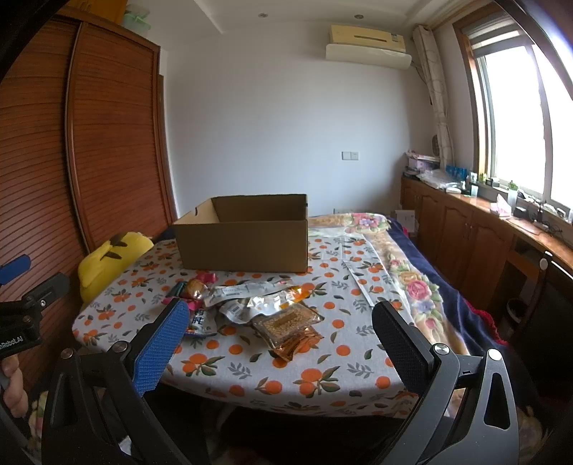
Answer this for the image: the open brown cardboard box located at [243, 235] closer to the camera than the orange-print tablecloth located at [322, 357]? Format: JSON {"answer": false}
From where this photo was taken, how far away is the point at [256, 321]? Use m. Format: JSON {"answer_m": 0.323}
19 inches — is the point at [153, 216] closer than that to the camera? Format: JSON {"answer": false}
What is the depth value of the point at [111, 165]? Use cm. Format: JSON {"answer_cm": 79.0}
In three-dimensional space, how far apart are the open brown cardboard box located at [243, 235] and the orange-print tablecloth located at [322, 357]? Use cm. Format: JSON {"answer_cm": 28.2}
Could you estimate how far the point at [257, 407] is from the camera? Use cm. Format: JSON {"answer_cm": 23.1}
